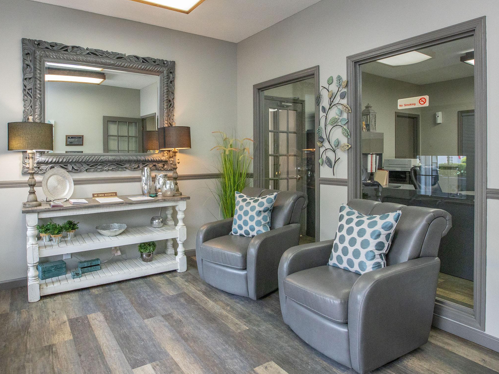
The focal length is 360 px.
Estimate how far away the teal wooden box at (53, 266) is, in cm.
324.2
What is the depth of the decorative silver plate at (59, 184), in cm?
338.9
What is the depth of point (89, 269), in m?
3.39
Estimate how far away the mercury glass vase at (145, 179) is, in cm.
382.2
